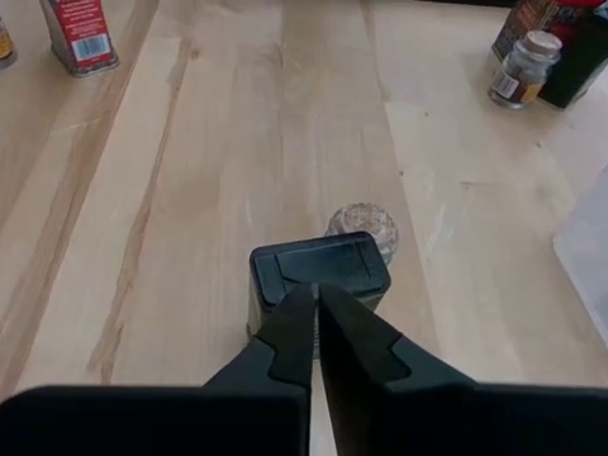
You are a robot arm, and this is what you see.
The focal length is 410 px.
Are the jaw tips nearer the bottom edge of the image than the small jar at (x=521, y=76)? yes
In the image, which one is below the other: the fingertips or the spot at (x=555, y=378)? the spot at (x=555, y=378)
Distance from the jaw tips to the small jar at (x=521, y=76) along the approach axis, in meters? 0.300
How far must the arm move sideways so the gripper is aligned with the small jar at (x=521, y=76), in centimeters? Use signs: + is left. -21.2
